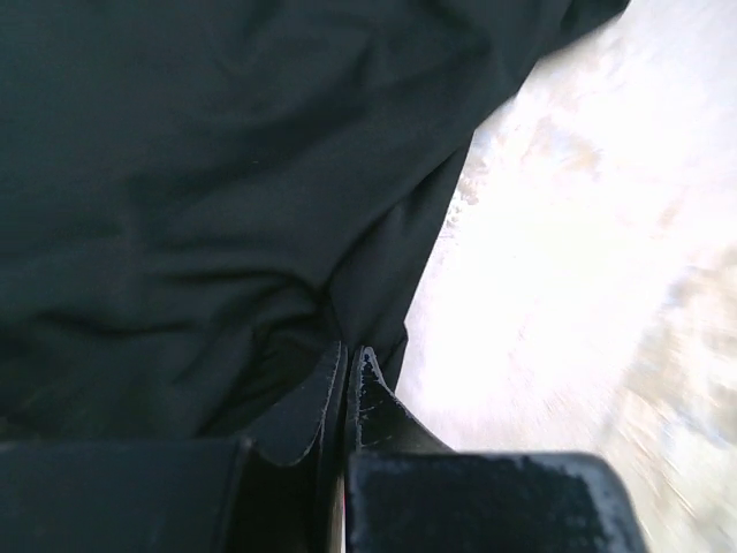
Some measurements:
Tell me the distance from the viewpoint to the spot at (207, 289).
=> About 7.2 inches
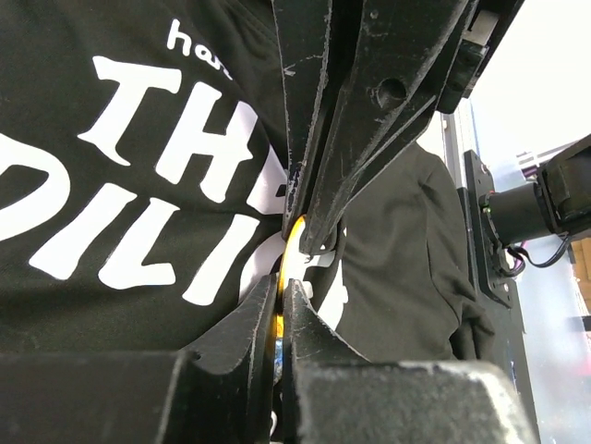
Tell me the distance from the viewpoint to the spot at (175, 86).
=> About 6.3 inches
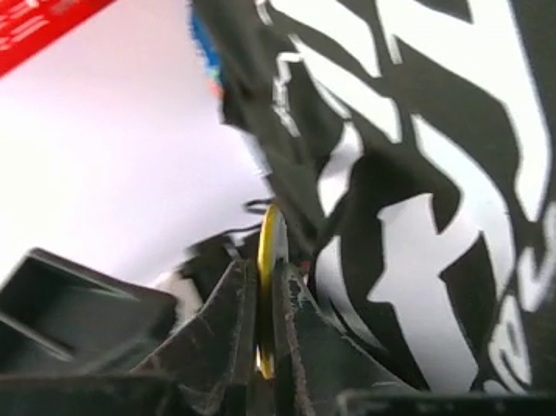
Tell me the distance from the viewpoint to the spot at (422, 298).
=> About 4.7 inches
